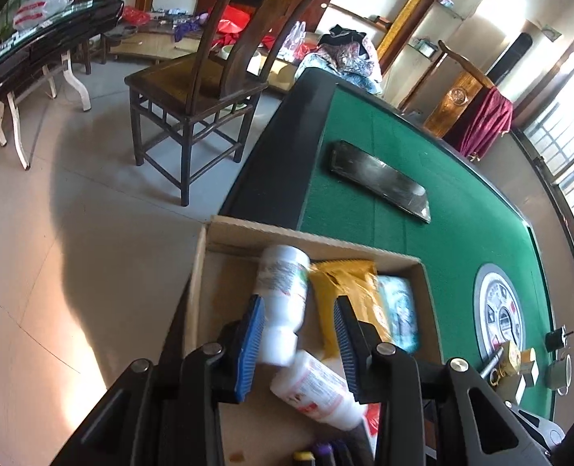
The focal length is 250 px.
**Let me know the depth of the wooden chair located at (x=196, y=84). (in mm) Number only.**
564

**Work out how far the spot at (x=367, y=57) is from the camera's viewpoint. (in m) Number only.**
1.287

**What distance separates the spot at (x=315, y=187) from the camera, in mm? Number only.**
268

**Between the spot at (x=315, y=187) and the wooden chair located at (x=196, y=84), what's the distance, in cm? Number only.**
54.3

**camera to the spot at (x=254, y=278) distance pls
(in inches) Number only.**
7.0

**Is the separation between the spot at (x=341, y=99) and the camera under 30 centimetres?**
Nope.

